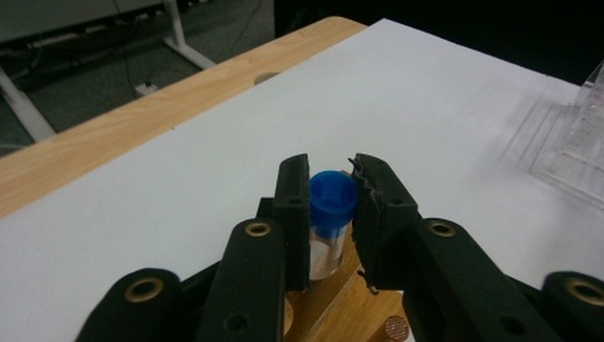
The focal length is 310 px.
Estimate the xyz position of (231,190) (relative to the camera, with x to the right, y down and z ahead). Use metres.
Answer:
(-0.057, 0.015, 0.250)

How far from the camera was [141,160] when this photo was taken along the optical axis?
266 millimetres

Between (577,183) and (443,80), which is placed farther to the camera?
(443,80)

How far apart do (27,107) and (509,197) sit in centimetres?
160.3

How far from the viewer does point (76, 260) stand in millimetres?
202

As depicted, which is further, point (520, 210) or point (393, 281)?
point (520, 210)

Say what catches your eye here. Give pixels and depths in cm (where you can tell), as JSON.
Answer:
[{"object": "rack", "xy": [341, 307]}, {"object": "blue cap", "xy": [332, 195], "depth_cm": 9.1}]

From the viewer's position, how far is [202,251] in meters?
0.212

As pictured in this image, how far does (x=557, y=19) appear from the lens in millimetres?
711

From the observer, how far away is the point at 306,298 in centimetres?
9.6

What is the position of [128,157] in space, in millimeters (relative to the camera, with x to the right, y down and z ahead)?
(-151, -12, 268)

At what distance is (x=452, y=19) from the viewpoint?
91.4cm

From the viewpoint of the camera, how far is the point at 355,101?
1.132ft

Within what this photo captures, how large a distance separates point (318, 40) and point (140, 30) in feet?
5.737

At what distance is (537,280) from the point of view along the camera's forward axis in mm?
211

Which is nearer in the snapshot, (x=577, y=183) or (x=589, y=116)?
(x=589, y=116)

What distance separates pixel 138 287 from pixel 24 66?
6.322 ft

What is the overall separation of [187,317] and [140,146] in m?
0.255
